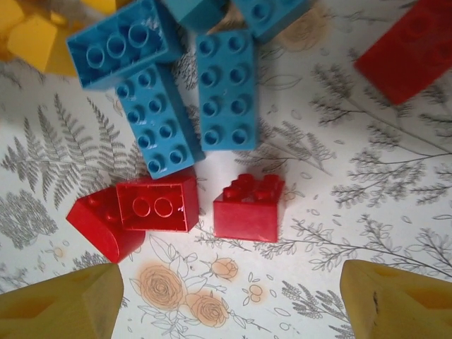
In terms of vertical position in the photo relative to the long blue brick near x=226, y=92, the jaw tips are further down.
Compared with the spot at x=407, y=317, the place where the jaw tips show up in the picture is higher.
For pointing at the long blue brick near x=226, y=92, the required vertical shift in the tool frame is up.
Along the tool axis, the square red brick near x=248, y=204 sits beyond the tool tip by 4.1 centimetres.
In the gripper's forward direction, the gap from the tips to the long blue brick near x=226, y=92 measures 8.4 centimetres.
